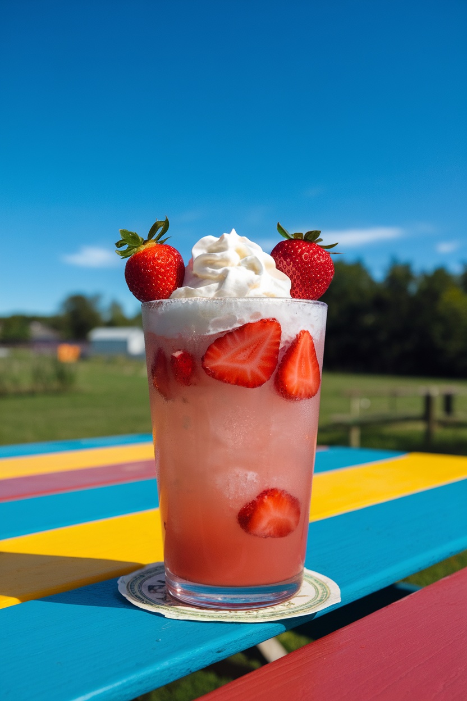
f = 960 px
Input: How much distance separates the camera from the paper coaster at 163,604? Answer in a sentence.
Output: In this image, the depth of the paper coaster at 163,604 is roughly 452 mm.
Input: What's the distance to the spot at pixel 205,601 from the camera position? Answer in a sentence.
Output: The spot at pixel 205,601 sits 455 mm from the camera.
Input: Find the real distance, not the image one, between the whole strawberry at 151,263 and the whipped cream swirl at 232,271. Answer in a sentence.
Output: The Euclidean distance from the whole strawberry at 151,263 to the whipped cream swirl at 232,271 measures 41 mm.
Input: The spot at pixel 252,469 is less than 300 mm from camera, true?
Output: No.
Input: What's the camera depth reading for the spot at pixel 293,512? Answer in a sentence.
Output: From the look of it, the spot at pixel 293,512 is 473 mm from the camera.
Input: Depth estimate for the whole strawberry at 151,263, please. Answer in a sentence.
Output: The camera sees the whole strawberry at 151,263 at a depth of 478 mm.
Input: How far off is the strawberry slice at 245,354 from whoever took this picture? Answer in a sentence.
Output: The distance from the camera to the strawberry slice at 245,354 comes out to 456 mm.
